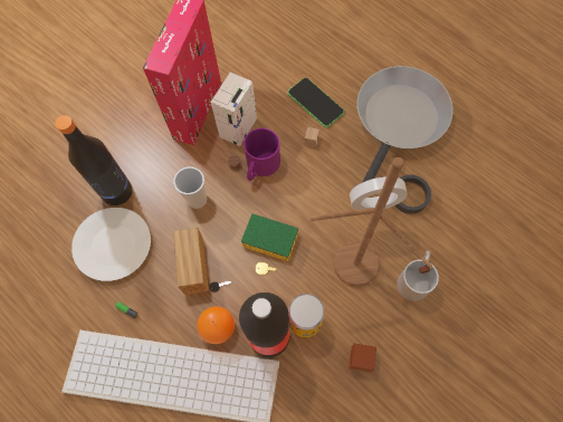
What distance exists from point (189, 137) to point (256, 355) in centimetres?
54.3

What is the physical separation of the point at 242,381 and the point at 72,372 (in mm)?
356

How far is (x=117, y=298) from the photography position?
1144 mm

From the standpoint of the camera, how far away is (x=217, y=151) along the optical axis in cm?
128.2

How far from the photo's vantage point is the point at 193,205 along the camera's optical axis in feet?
3.952

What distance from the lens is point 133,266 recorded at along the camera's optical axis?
3.795 feet

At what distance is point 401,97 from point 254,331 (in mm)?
773

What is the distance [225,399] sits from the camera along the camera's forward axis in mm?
1040

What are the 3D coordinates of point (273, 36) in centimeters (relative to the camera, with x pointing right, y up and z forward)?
(-2.2, 47.4, 141.5)

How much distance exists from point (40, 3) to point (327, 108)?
2.795 ft

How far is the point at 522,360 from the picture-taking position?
107.2 cm

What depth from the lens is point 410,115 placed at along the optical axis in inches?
51.48

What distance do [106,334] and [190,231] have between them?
283 millimetres

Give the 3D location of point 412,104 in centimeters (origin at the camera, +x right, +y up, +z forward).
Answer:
(34.0, 27.6, 132.0)

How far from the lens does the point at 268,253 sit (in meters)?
1.165

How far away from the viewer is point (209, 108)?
4.354 ft

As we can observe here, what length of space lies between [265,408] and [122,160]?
68.2 centimetres

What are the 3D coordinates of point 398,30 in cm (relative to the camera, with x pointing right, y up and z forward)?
(32.2, 49.6, 141.7)
